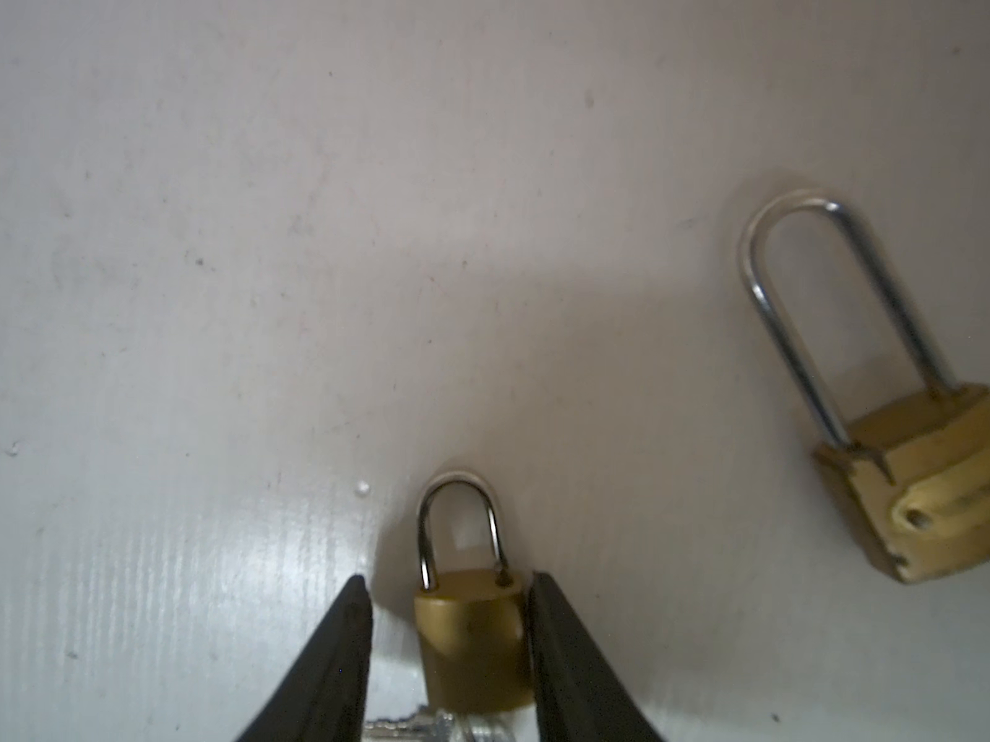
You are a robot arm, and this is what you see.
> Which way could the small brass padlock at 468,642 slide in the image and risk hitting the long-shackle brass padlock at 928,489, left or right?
right
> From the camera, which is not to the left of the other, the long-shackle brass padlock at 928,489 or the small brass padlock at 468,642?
the long-shackle brass padlock
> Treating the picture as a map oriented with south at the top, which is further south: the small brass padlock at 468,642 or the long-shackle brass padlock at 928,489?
the long-shackle brass padlock
